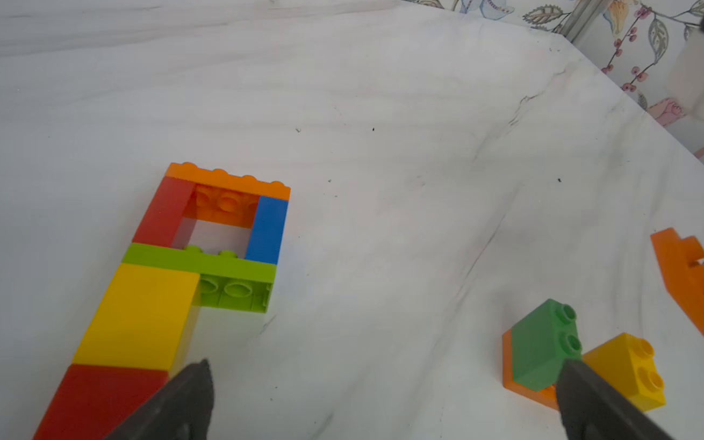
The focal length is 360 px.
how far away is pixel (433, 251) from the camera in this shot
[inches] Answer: That's 10.1 in.
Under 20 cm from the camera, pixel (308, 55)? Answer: no
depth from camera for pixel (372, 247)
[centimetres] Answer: 24.3 cm.
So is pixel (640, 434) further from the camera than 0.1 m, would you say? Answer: no
